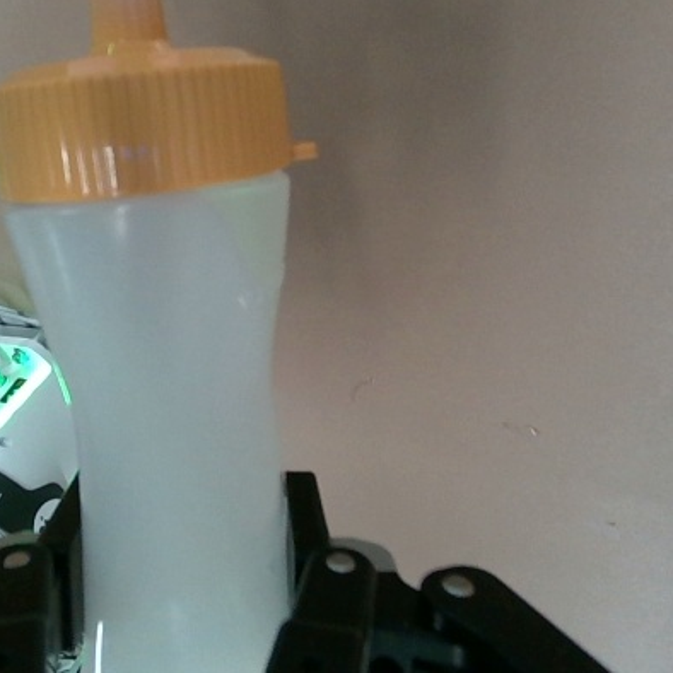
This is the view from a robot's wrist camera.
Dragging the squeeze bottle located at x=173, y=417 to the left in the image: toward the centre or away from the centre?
away from the centre

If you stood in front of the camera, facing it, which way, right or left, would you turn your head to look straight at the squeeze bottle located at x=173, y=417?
right

